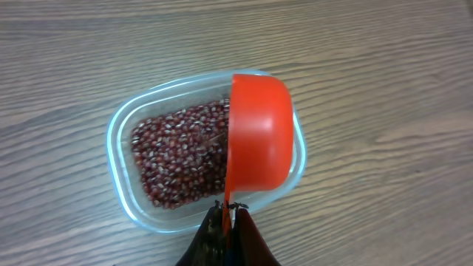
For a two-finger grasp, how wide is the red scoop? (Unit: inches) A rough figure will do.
1 inch
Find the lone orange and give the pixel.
not found
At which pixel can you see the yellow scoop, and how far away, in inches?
no yellow scoop in view
